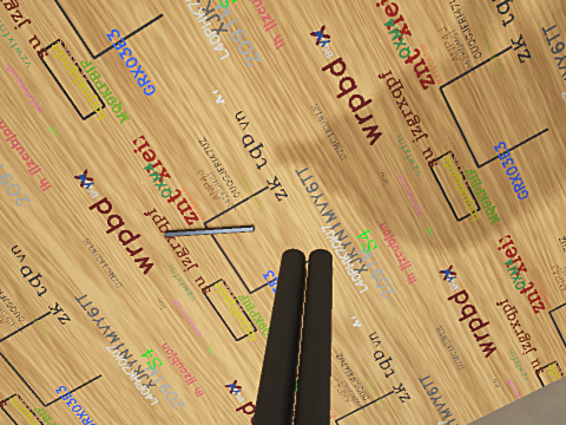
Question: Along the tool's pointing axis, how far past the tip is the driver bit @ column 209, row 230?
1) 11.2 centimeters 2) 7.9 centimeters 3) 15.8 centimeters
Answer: 2

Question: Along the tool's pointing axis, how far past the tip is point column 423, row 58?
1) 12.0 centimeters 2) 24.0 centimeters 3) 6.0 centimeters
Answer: 1

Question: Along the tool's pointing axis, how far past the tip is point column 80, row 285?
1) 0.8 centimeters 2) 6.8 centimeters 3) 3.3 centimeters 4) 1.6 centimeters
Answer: 2

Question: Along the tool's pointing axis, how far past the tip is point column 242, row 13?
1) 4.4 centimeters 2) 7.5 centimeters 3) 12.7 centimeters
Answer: 3

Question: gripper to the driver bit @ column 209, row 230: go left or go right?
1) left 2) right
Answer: 1

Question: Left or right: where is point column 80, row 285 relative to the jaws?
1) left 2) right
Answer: 1

